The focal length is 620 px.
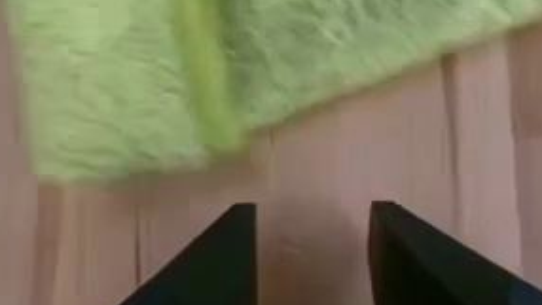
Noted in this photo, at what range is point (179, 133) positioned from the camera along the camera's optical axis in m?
0.123

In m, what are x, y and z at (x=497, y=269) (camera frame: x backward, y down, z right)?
(-0.079, 0.015, 0.029)

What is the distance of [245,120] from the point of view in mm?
123

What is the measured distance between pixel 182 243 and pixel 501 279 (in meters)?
0.064

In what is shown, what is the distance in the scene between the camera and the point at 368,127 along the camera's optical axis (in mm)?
120

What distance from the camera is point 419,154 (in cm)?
11.8

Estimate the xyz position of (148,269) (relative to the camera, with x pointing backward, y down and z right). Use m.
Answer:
(-0.121, 0.023, -0.024)

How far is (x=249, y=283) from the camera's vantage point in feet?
0.283

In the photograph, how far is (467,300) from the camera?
70 mm

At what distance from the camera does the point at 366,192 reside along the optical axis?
11.8 cm

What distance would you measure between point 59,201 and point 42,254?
0.036ft

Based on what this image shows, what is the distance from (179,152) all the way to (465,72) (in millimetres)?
58

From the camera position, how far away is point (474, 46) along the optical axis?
0.397 ft

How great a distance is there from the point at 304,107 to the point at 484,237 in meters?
0.041

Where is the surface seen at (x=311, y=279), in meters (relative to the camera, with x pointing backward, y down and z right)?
(-0.116, 0.023, 0.008)

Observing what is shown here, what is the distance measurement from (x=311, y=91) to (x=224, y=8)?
26 millimetres

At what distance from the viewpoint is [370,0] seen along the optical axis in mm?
124

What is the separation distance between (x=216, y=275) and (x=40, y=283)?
0.061 meters
